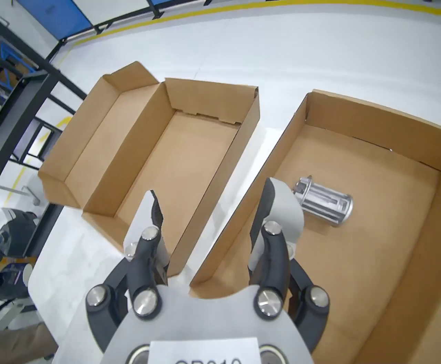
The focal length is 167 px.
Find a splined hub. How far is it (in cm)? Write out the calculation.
Pixel: (325, 205)
Endpoints: (315, 215), (328, 188)
Apparent size = √((328 - 315)² + (215 - 188)²) = 30 px
Actual size ≈ 3.9 cm
Distance = focal length · actual size / apparent size = 167 · 3.9 / 30 = 21.7 cm
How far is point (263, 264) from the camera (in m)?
0.072
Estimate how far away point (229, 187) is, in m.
0.302
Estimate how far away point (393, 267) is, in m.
0.194
